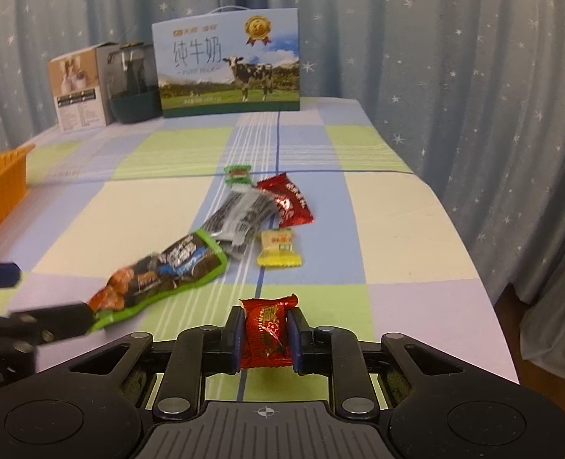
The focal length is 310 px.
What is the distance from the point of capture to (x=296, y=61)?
0.510 metres

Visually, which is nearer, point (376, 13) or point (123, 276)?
point (123, 276)

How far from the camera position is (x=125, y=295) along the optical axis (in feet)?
0.601

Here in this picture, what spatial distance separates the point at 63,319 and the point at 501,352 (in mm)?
254

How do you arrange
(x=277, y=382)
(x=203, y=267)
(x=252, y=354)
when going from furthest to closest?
(x=203, y=267) > (x=277, y=382) > (x=252, y=354)

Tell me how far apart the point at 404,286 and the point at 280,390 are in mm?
115

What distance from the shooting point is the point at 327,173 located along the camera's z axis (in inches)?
13.74

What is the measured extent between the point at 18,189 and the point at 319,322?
428mm

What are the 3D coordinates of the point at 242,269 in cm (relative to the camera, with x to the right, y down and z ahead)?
(-3.0, 2.9, 22.9)

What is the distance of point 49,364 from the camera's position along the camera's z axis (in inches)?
5.94

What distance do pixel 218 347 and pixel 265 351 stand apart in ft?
0.141

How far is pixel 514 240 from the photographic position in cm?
86.8

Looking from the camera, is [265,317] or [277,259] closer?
[265,317]

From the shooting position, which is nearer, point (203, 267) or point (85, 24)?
point (203, 267)

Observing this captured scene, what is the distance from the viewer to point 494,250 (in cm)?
94.3

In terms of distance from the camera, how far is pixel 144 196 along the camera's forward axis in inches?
12.69

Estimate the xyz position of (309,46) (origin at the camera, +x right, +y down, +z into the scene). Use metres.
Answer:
(0.069, -0.437, 0.663)

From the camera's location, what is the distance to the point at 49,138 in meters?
0.560

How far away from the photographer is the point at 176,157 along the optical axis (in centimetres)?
39.7

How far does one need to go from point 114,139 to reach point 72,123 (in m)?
0.203

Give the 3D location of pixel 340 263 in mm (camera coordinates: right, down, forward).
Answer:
(44, 25, 234)

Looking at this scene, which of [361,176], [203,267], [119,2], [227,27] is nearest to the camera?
[203,267]

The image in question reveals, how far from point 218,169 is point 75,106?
457 millimetres
